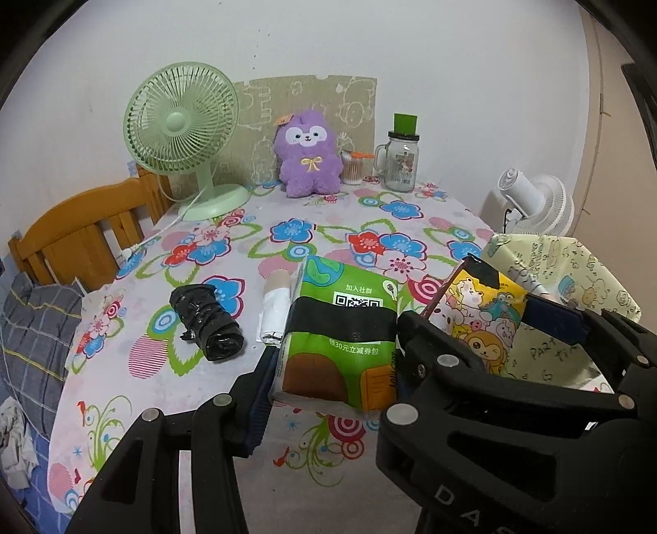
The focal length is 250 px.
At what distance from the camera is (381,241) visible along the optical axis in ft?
1.24

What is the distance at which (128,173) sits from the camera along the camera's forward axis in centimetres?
48.2

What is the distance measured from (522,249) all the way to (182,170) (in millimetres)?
538

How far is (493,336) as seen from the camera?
0.11 metres

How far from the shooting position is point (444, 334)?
0.09m

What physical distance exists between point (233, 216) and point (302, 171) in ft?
0.56

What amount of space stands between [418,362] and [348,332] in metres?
0.03

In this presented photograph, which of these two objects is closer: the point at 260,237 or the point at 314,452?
the point at 314,452

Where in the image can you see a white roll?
(272, 311)

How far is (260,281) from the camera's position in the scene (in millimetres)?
310

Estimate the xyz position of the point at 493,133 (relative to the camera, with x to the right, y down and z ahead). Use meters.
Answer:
(0.537, -0.508, 0.593)

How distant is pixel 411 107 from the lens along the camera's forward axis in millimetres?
537

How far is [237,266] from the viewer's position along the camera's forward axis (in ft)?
1.09

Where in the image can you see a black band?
(343, 327)

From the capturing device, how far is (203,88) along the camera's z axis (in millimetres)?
279

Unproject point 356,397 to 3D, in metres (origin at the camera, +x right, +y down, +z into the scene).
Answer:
(0.010, 0.043, 0.091)

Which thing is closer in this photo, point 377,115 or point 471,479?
point 471,479

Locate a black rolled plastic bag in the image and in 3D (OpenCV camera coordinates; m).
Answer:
(208, 321), at (-0.119, 0.034, 0.223)

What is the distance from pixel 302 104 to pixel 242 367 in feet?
1.97
